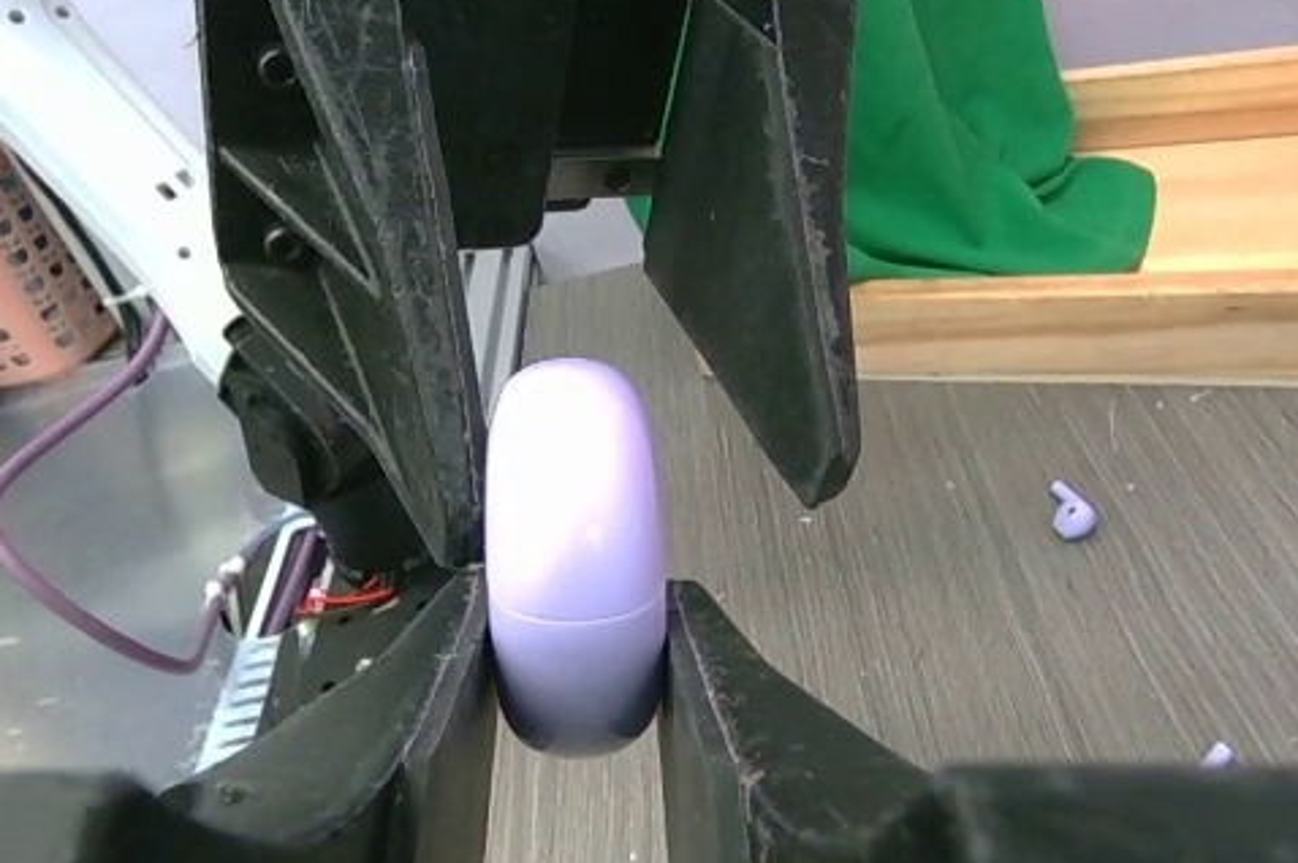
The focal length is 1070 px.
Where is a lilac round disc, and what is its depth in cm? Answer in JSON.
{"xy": [574, 527], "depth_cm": 11.5}
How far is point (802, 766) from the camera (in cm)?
8.1
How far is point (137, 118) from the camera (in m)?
0.44
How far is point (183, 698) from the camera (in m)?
0.51
